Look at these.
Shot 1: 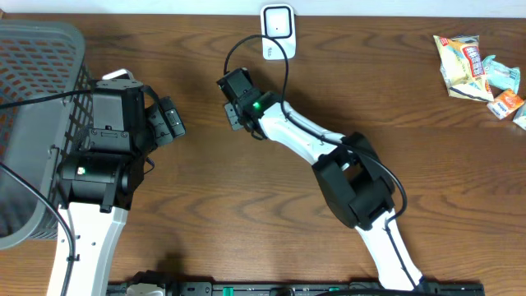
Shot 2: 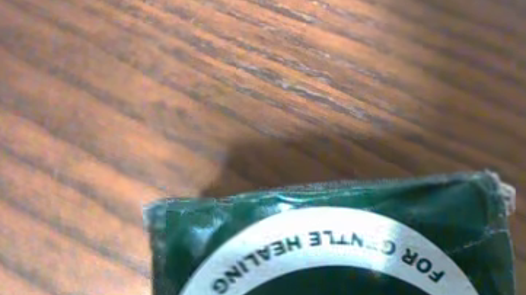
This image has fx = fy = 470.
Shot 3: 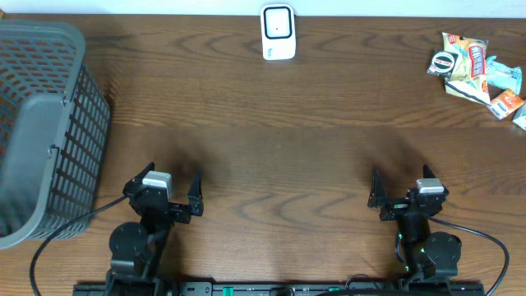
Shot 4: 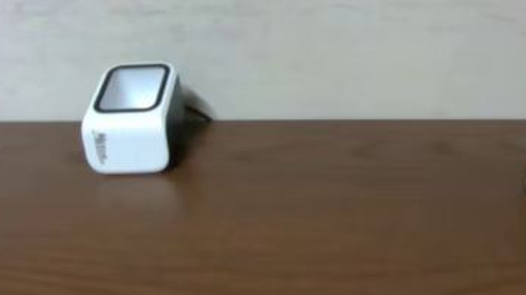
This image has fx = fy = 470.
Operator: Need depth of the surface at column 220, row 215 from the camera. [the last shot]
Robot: 43.9 cm
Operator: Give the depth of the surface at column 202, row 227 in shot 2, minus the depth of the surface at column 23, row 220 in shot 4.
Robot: -38.9 cm
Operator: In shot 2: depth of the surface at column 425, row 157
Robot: 11.1 cm
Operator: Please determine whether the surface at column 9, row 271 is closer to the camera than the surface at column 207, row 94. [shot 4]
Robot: yes
